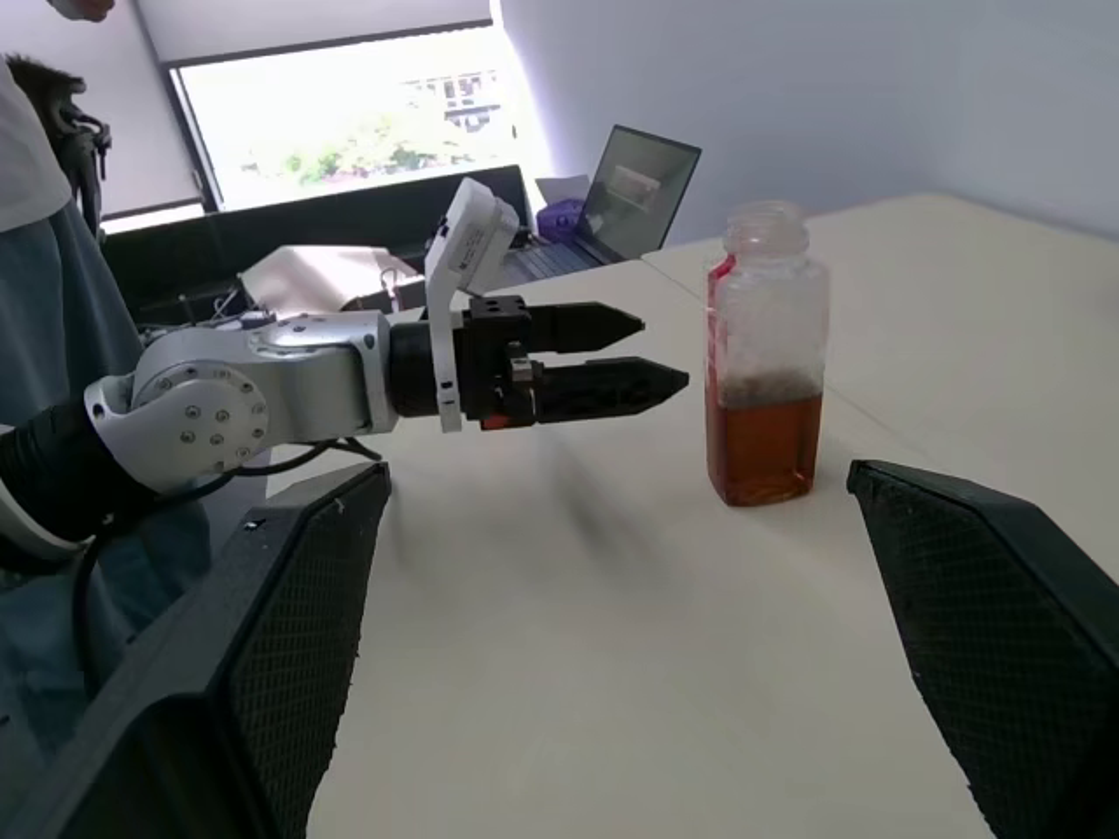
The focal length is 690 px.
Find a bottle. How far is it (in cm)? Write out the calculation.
Pixel: (766, 374)
Edge pixels: (764, 504), (770, 204)
Span in the image = √((770 - 764)² + (504 - 204)²) = 300 px
Actual span ≈ 15.7 cm
Depth = focal length × actual span / span in the image = 690 × 15.7 / 300 = 36.1 cm
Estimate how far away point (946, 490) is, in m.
0.081
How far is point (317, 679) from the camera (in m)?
0.072
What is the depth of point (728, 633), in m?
0.304
